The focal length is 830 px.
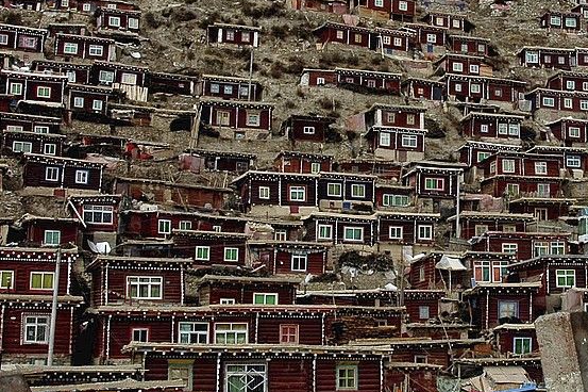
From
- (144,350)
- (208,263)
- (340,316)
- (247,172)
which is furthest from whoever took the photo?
(247,172)

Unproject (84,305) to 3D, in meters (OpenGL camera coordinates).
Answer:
(-8.94, -4.72, -37.97)

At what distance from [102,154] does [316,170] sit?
535 inches

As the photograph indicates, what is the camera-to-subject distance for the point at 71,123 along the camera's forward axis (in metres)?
59.6

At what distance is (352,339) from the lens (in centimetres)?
3636

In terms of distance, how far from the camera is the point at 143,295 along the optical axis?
38267mm

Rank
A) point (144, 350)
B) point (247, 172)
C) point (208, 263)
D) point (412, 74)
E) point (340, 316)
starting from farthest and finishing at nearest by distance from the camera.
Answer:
point (412, 74)
point (247, 172)
point (208, 263)
point (340, 316)
point (144, 350)

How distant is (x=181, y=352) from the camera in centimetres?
3054

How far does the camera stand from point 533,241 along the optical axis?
4770cm

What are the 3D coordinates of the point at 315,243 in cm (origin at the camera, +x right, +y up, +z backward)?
(121, -259, -4605)

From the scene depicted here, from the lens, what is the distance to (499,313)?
1553 inches

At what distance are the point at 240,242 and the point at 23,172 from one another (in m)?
14.3

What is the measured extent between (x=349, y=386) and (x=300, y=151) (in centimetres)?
2959

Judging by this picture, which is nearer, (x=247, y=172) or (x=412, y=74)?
(x=247, y=172)

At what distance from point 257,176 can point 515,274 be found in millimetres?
16781

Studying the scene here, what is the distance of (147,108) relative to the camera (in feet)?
207

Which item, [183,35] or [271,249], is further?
[183,35]

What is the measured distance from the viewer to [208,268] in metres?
42.0

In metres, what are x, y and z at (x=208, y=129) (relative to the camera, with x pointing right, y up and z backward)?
(-6.06, 4.85, -62.28)

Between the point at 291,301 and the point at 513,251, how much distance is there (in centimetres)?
1501

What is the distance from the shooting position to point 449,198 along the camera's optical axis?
55752 millimetres

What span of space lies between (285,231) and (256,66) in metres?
29.3

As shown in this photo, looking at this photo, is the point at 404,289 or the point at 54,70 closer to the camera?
the point at 404,289
